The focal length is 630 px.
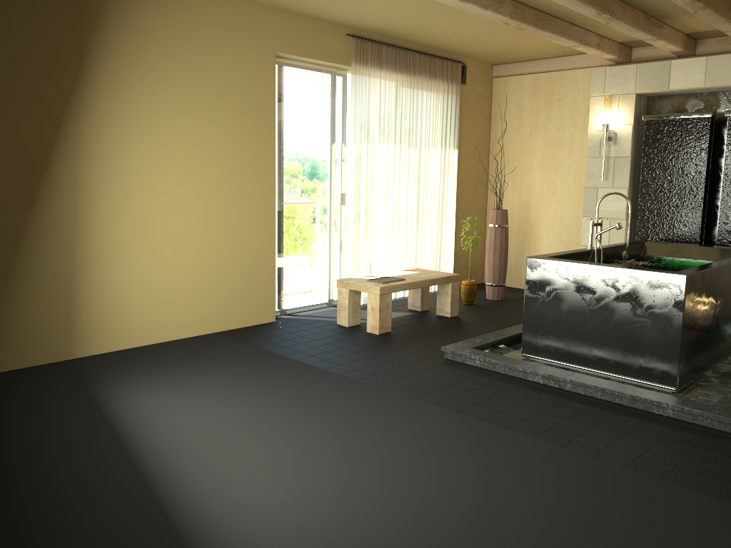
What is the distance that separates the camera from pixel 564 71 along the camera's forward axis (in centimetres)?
700

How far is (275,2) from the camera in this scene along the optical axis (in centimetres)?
507

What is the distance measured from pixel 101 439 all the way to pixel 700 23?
5.63m

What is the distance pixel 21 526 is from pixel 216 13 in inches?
152

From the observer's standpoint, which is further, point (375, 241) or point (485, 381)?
point (375, 241)

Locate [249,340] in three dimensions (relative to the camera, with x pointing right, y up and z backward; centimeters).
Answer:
(-91, -60, -495)

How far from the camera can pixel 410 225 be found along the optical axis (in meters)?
6.79

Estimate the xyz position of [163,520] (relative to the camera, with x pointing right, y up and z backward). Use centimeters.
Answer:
(-75, -96, -236)

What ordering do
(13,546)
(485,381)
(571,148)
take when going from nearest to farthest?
(13,546), (485,381), (571,148)

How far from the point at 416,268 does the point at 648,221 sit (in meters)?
2.32

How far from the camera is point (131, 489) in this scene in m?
2.59

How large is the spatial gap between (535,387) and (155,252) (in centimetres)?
288

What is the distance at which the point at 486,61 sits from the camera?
7380 millimetres

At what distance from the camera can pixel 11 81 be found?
3.91 metres

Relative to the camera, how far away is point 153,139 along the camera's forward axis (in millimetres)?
4625

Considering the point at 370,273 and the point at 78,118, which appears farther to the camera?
the point at 370,273

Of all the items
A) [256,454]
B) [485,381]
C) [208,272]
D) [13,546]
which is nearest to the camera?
[13,546]

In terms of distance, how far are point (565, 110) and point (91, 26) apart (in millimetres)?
4926

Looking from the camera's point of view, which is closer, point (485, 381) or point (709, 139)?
point (485, 381)

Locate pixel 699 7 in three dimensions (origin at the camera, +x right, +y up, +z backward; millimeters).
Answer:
(2337, 1800, -4432)

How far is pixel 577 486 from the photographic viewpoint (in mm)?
2685

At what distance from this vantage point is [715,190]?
6.03 m

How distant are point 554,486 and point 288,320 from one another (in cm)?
336
